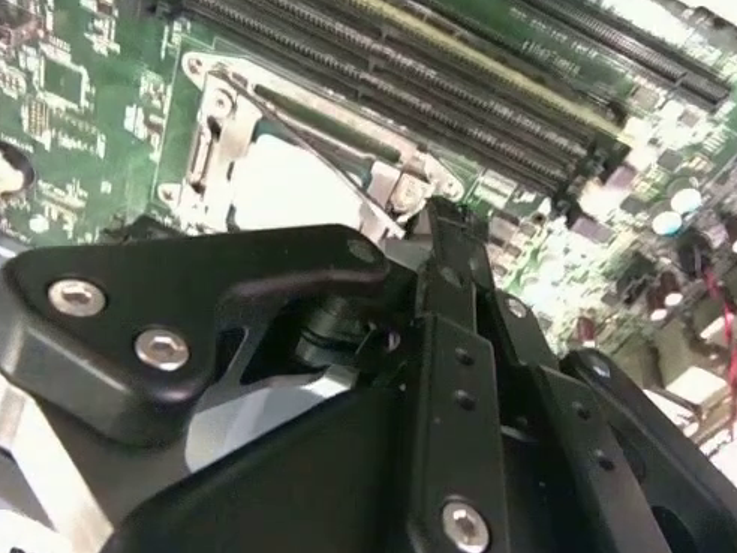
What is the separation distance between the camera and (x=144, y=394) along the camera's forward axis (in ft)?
0.216

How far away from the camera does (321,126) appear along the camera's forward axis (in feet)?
0.647

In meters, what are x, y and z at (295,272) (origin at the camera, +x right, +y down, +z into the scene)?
(-0.011, -0.001, 0.096)

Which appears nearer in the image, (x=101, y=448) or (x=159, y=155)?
(x=101, y=448)

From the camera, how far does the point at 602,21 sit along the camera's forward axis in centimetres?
15.2

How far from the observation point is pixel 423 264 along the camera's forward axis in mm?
125

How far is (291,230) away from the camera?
0.349 feet

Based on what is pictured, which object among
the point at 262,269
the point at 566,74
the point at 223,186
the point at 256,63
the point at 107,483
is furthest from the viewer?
the point at 223,186

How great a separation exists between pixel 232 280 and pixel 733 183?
0.164 meters

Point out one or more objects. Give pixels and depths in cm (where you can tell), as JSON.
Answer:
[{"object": "cover", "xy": [214, 152], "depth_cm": 20.9}, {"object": "thin wire lever", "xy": [342, 176]}]

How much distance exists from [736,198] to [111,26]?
20.8 centimetres

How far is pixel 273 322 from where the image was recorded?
0.107 m

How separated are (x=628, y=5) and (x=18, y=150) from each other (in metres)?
0.223

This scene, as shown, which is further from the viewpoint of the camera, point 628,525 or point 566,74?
point 566,74

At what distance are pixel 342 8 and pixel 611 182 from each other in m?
0.093

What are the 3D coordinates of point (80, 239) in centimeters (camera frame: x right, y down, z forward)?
(-11.9, -1.6, 25.1)

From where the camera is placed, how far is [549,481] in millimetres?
82

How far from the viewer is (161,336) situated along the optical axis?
7.3cm
